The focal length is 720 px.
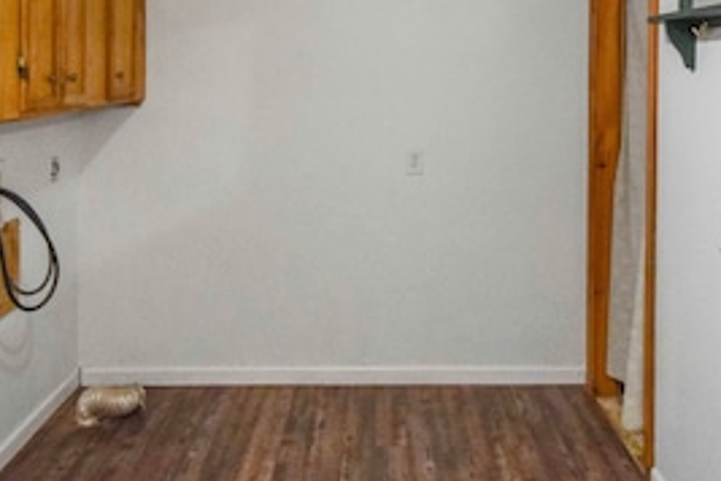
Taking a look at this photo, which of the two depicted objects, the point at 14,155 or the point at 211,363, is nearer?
the point at 14,155

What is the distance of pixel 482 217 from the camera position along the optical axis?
3.34 meters

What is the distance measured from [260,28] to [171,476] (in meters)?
1.84

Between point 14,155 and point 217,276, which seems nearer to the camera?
point 14,155

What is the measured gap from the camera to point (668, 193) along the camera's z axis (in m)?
2.40

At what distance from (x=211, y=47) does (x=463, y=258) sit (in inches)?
58.9

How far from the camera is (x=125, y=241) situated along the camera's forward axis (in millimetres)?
3355

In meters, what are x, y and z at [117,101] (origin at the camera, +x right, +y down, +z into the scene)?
(-1.00, -0.58, 2.91)

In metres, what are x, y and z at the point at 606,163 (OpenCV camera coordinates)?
(1.08, -0.36, 3.16)

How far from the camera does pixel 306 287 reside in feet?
11.2

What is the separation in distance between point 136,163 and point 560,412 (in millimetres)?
2150

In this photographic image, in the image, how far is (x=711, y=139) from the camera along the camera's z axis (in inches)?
81.8

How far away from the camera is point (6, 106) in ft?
6.69

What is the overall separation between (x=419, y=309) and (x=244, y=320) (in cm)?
81

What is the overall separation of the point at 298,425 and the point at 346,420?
203 millimetres

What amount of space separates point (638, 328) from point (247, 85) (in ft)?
6.31

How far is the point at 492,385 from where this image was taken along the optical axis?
11.4 ft

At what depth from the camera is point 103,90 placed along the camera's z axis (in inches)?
107

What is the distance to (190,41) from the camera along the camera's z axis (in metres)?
3.17

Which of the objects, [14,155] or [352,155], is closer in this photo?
[14,155]

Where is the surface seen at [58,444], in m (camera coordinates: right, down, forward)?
(-1.18, 0.76, 2.99)
